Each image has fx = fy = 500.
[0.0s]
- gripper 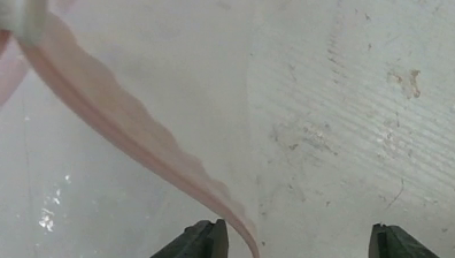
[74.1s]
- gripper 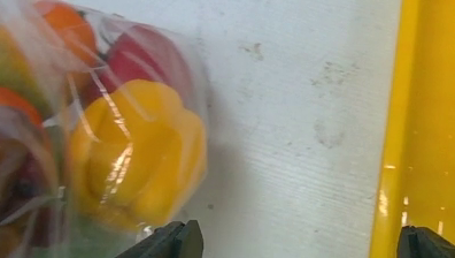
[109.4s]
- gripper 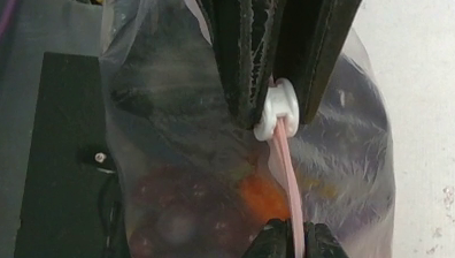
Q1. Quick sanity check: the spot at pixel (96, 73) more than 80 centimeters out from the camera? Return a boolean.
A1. false

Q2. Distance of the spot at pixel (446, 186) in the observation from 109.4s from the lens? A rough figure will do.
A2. 43 centimeters

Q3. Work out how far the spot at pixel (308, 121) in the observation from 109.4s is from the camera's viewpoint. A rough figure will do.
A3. 13 centimeters

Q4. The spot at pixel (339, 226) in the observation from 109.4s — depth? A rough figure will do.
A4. 17 centimeters

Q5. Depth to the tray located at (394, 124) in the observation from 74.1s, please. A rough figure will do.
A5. 30 centimeters

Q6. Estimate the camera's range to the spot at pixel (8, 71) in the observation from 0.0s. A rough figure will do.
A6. 39 centimeters

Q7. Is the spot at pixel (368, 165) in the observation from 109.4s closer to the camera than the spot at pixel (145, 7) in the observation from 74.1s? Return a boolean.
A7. true

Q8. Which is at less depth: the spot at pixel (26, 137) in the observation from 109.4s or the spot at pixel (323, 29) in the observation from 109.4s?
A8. the spot at pixel (323, 29) in the observation from 109.4s

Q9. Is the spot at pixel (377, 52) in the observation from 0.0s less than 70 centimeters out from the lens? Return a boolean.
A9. true

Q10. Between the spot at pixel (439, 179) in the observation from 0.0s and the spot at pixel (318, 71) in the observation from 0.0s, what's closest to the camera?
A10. the spot at pixel (439, 179) in the observation from 0.0s

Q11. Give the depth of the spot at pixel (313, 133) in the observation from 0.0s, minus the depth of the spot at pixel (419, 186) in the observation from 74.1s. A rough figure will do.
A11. -6 centimeters

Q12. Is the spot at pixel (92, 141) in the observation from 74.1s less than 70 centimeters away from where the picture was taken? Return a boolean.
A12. true

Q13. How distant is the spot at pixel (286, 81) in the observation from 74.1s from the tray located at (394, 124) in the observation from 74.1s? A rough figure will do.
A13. 11 centimeters

